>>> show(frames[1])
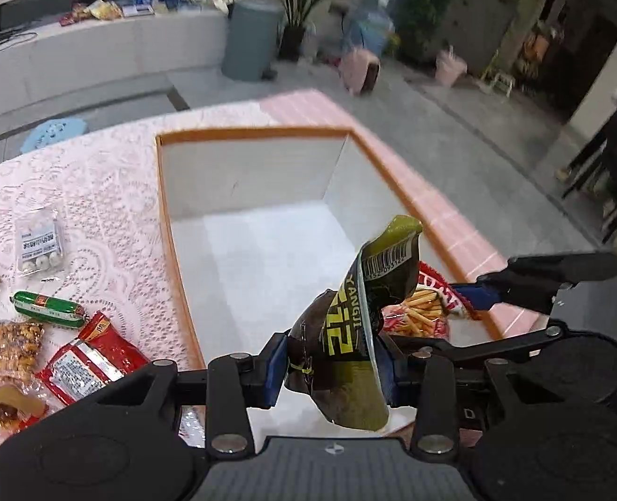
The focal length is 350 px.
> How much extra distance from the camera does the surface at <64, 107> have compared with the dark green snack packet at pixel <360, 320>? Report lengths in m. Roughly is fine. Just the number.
1.0
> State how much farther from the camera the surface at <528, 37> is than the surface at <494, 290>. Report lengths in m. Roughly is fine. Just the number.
2.9
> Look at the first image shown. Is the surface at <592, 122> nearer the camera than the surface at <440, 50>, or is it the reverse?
surface at <440, 50>
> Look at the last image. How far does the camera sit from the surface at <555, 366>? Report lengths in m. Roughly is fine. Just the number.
0.1
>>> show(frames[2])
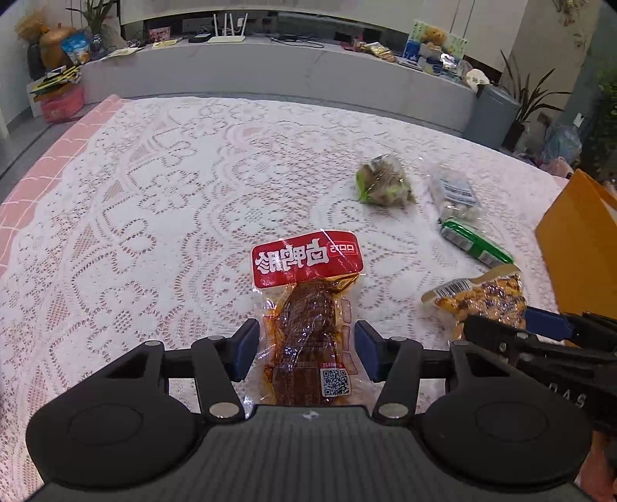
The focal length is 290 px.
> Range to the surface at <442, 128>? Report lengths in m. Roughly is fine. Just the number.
1.5
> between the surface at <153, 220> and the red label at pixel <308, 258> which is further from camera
surface at <153, 220>
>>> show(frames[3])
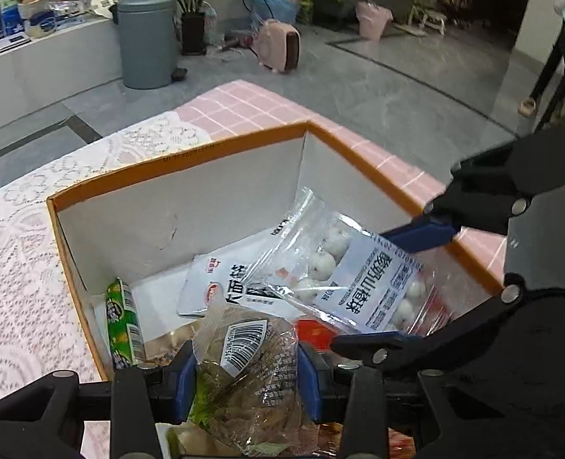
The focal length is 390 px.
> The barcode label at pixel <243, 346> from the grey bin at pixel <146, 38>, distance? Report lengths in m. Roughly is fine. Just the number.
1.5
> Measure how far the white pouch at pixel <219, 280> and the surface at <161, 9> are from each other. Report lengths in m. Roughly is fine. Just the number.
1.3
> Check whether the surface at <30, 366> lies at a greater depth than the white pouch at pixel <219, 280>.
No.
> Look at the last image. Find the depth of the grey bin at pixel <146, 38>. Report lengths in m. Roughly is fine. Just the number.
1.3
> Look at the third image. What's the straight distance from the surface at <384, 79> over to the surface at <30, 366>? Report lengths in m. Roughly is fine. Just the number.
1.9
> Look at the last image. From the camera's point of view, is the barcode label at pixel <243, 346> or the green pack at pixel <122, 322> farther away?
green pack
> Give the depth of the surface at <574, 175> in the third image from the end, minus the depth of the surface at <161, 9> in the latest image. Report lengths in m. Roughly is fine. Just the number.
0.6
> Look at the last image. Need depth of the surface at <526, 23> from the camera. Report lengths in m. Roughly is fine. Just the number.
3.0
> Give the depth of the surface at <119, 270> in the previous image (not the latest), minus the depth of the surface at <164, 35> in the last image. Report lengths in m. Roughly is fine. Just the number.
-1.1
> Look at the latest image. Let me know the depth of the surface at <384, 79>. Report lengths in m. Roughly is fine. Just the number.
1.8
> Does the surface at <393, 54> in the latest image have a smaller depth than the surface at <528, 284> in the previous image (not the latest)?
No.
